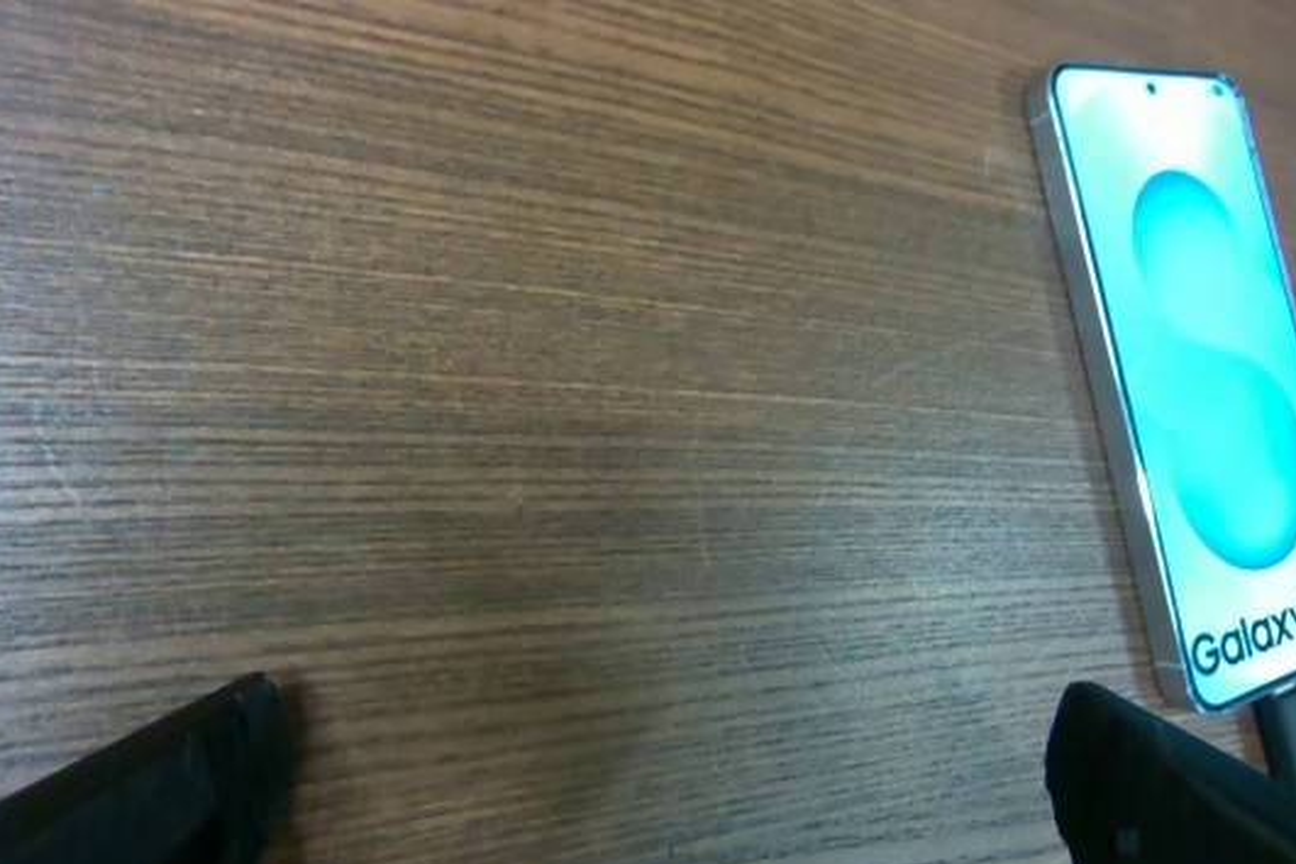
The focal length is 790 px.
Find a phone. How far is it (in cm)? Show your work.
Position in the image: (1255, 606)
Endpoints: (1129, 68), (1274, 686)
Size in the image = √((1274 − 1129)² + (686 − 68)²) = 635 px
True size ≈ 14.4 cm
Distance = focal length × true size ÷ size in the image = 790 × 14.4 ÷ 635 = 17.9 cm
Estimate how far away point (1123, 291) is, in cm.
17.3
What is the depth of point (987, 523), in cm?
15.6
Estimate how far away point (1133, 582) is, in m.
0.17
